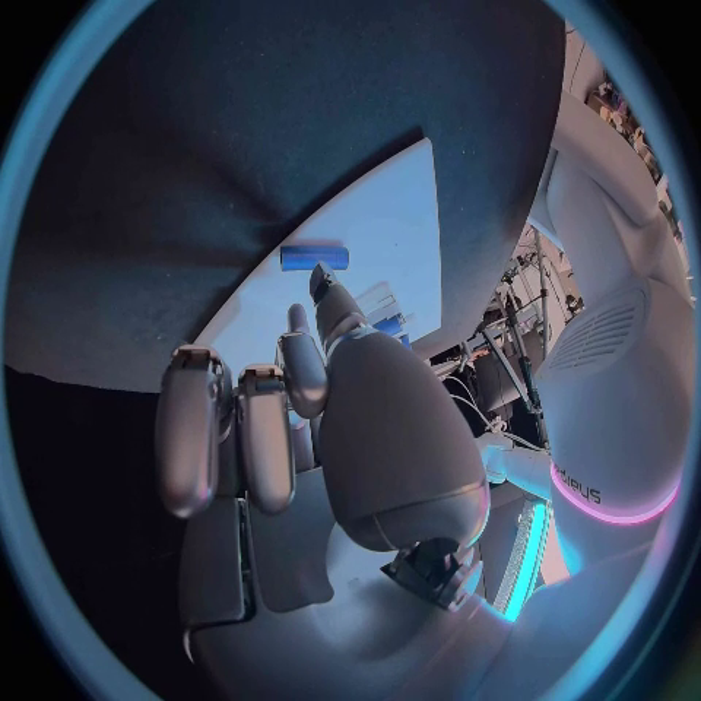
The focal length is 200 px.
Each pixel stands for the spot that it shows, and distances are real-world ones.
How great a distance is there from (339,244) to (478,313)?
1.526 feet

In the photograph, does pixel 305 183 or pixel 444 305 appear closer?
pixel 305 183

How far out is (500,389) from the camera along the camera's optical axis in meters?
1.237

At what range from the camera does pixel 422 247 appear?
0.170m

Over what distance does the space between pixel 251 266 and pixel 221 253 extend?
0.025m

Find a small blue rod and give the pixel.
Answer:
(316, 259)

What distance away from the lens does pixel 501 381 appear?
1242 millimetres

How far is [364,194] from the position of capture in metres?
0.109

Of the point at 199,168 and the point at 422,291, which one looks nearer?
the point at 199,168

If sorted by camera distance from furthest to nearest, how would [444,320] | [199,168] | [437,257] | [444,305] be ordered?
1. [444,320]
2. [444,305]
3. [437,257]
4. [199,168]

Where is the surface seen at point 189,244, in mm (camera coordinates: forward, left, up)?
(97, 102, 55)

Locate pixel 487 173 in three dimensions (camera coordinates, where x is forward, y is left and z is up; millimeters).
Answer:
(111, -115, 115)

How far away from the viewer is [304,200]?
4.21 inches

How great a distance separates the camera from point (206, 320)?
0.525 feet

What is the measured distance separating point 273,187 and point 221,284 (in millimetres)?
78

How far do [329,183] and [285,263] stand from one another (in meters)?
0.049

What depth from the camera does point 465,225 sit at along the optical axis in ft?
0.527

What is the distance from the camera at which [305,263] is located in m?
0.126
